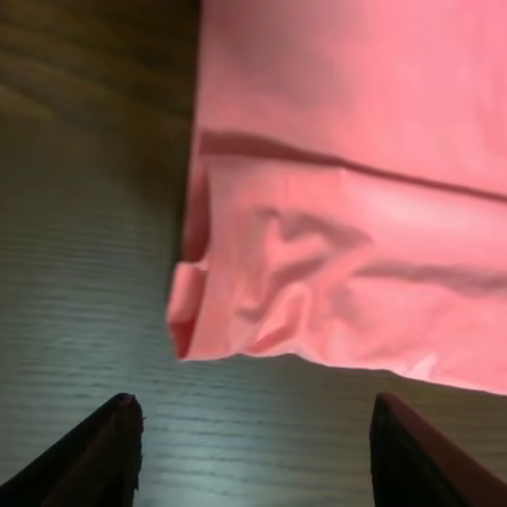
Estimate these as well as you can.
Which way must you shift to be aligned with the pink fabric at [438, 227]: left or right? right
Tell me how much farther the gripper must advance to line up with the pink fabric. Use inches. Number only. 5.8
